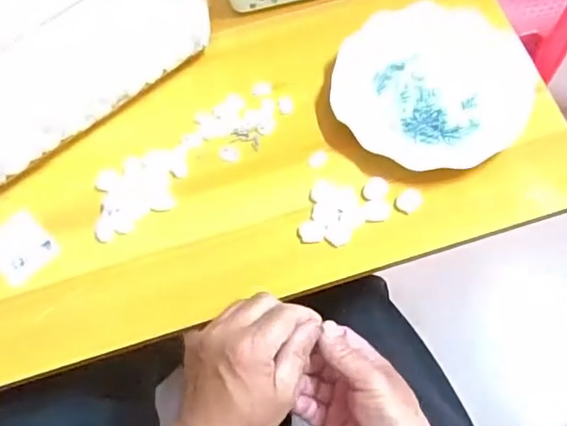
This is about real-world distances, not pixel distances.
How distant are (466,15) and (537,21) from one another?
320 millimetres

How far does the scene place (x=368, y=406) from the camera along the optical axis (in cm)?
37.0

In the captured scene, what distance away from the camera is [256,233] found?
0.481 metres

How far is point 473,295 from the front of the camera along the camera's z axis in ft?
3.971

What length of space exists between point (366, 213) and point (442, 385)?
20.9 centimetres

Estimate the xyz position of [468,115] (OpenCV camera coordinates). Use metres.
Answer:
(0.177, -0.093, 0.506)

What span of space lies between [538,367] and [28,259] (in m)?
1.021

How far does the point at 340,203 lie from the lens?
0.480 meters

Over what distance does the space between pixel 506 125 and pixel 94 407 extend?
1.580 feet

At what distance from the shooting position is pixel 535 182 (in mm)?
472

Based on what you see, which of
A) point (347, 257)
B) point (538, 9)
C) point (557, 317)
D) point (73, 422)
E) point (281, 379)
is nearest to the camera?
point (281, 379)

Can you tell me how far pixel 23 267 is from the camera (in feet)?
1.604

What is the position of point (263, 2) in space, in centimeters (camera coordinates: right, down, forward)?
(-2.0, -21.7, 57.1)

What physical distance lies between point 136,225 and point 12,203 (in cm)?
11.9

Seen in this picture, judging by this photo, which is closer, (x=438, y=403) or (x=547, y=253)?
(x=438, y=403)

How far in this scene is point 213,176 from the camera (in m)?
0.514

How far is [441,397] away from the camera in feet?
1.732

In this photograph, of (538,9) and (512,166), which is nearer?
(512,166)

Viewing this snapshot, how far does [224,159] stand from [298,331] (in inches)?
7.92

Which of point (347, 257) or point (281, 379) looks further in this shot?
point (347, 257)

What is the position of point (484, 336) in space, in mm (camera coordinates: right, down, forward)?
(465, 285, 1191)

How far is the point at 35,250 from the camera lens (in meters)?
0.495

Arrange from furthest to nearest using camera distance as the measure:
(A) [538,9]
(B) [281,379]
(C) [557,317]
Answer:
(C) [557,317]
(A) [538,9]
(B) [281,379]
